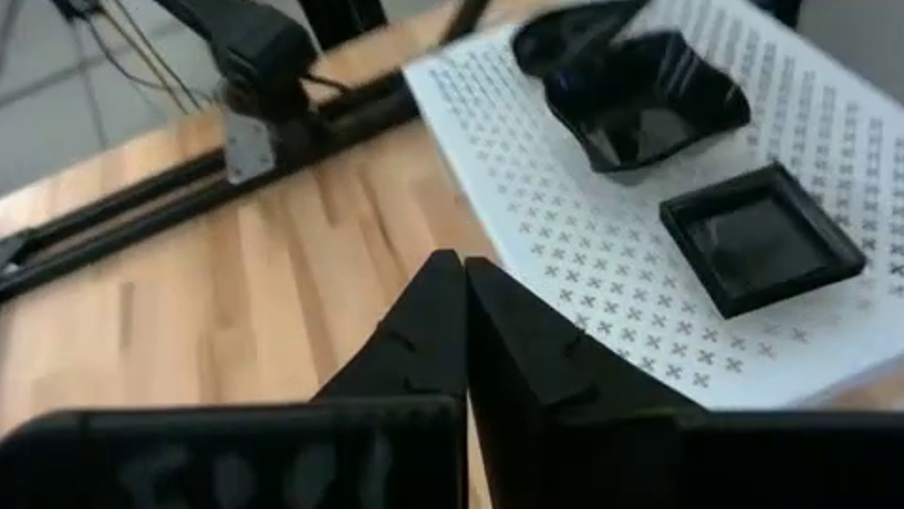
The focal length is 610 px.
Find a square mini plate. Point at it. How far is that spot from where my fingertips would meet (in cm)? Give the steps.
Where the fingertips would meet: pixel (470, 280), depth ≈ 11.0 cm
Square mini plate: pixel (768, 250), depth ≈ 28.3 cm
Forward = object depth - fingertip depth = 28.3 - 11.0 = 17.3 cm
Right of the fingertips ≈ 15.5 cm
Down from the fingertips ≈ 1.7 cm
Distance = √(forward² + right² + down²) = √(17.3² + 15.5² + 1.7²) = 23.3 cm
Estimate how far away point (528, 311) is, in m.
0.081
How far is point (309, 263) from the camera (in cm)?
57.0
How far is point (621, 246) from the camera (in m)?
0.321
